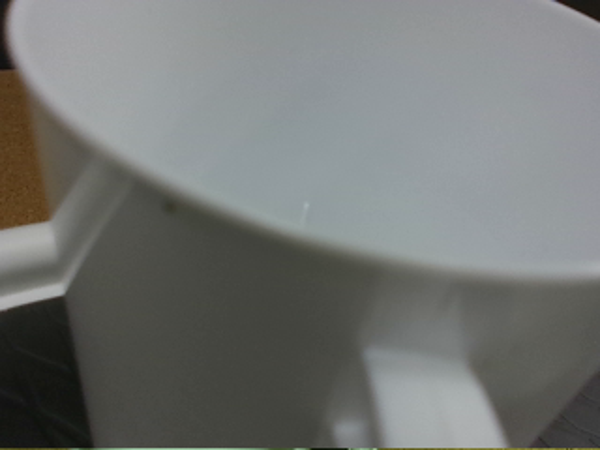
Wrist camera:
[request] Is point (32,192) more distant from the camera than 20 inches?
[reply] no
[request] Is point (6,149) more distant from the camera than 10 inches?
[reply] yes
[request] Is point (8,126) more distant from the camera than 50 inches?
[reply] no
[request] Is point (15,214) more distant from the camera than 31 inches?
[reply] no
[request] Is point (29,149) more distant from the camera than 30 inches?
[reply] no
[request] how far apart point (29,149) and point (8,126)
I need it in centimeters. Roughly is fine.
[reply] 4
